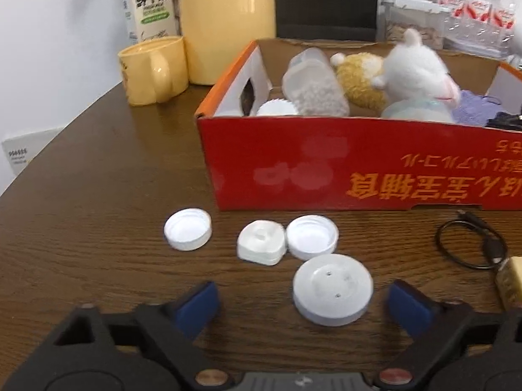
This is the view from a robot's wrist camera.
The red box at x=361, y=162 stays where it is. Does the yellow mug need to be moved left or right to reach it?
Right
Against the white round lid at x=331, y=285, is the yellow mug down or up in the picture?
Up
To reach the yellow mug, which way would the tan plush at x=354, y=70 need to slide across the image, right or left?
Left
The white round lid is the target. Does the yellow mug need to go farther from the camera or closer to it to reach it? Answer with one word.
Closer
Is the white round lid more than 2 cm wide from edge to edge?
Yep
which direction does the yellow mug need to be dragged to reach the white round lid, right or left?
Right
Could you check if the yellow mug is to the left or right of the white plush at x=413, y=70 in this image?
Left
